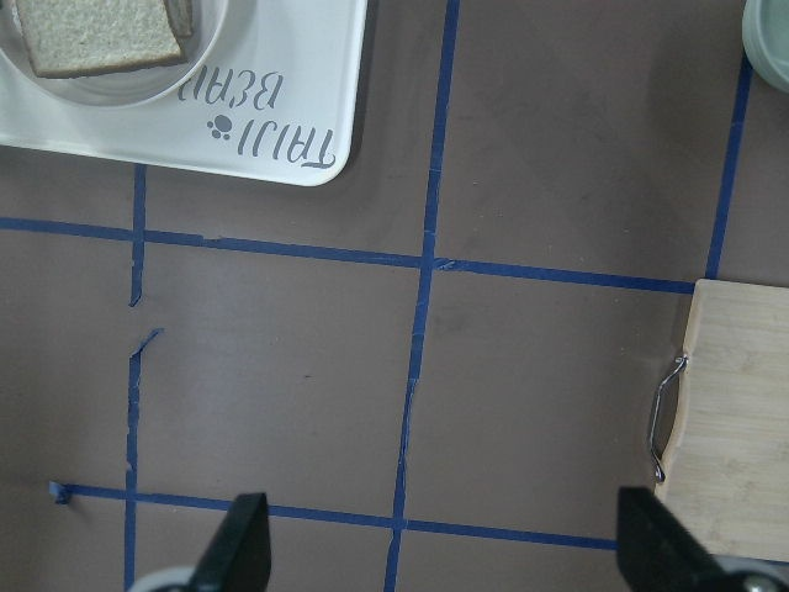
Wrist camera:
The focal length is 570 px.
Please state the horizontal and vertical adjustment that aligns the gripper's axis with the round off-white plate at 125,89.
235 mm left, then 191 mm up
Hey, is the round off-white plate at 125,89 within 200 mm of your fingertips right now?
no
